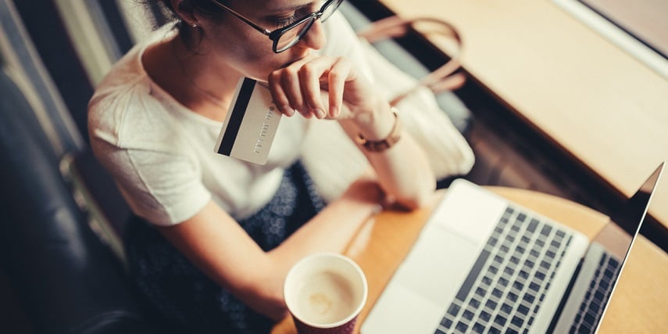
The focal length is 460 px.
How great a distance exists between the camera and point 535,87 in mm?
1095

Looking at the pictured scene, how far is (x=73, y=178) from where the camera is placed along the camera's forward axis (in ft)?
4.86

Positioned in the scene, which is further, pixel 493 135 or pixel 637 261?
pixel 493 135

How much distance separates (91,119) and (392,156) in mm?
580

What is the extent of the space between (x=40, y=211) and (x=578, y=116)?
47.1 inches

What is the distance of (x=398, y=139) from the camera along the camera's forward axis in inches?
38.5

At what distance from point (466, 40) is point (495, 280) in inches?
24.9

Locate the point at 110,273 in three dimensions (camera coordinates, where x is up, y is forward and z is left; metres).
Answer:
(-0.23, 1.00, 0.49)

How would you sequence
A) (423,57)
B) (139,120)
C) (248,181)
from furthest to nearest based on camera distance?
(423,57) → (248,181) → (139,120)

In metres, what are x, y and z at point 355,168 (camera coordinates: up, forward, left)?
(0.00, 1.29, -0.06)

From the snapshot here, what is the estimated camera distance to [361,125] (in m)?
0.94

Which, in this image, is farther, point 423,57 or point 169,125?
point 423,57

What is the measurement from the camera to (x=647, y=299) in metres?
0.84

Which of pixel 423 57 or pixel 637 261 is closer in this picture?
pixel 637 261

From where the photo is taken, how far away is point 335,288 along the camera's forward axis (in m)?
0.77

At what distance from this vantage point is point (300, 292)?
768mm

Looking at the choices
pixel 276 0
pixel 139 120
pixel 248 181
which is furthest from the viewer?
pixel 248 181

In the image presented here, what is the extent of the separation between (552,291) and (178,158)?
717 millimetres

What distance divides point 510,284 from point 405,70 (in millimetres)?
710

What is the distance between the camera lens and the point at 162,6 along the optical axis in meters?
0.79

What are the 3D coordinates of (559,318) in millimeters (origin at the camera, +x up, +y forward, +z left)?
(-257, 780, -383)

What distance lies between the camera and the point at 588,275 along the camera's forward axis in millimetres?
800

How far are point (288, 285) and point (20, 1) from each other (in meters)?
1.43
